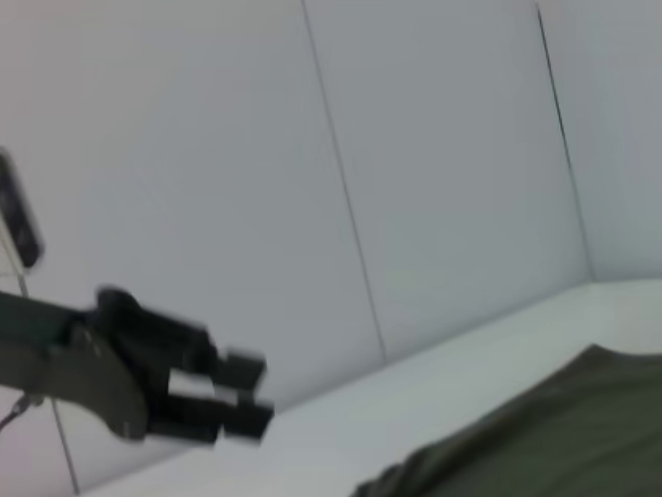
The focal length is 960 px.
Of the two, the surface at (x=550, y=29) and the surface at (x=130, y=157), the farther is the surface at (x=550, y=29).
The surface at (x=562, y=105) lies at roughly 130 cm from the camera.
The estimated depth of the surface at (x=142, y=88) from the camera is 97 cm.
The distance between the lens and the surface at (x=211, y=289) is 100 cm.
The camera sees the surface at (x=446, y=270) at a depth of 119 cm.
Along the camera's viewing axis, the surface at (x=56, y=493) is 88 cm out.
